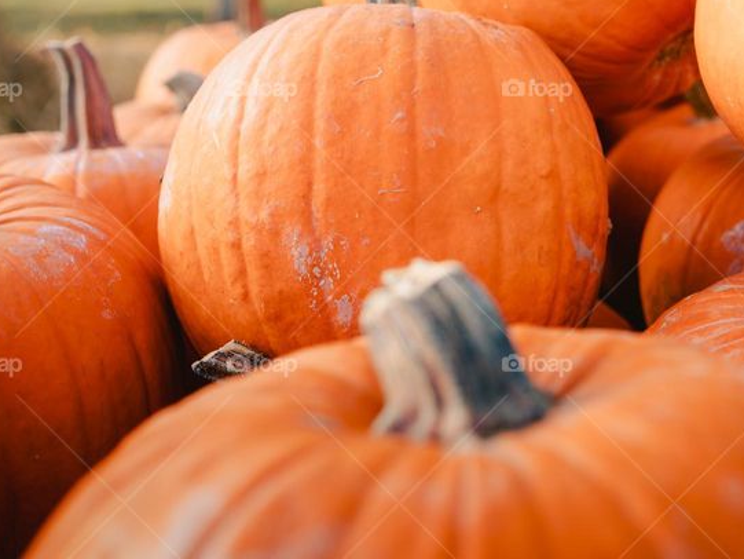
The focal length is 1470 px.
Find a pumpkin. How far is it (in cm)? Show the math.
Position in the image: (377, 171)
Edge pixels: (162, 208), (596, 138)
Apparent span = sqrt((596 - 162)^2 + (208 - 138)^2) = 440 px
Real span: about 26.2 cm
Depth = focal length * real span / apparent span = 1470 * 26.2 / 440 = 87.5 cm
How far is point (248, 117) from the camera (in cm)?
88.4
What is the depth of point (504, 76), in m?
0.903
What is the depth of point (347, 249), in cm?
86.0
